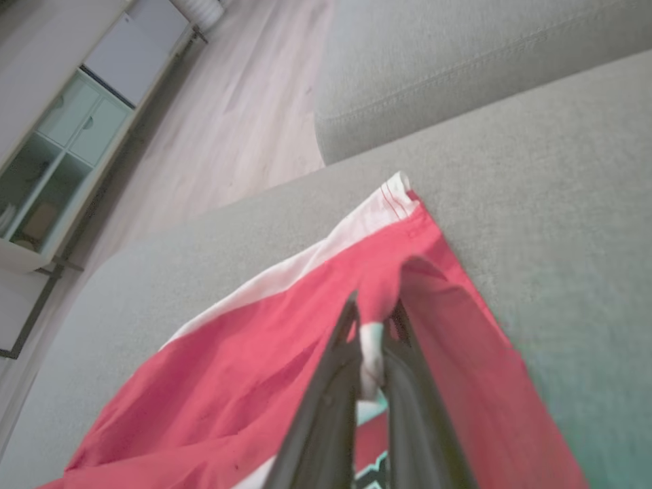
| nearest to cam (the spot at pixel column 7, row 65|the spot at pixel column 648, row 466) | The spot at pixel column 648, row 466 |
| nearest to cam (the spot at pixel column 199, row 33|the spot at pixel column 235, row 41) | The spot at pixel column 235, row 41 |
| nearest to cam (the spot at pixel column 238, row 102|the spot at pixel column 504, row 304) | The spot at pixel column 504, row 304 |
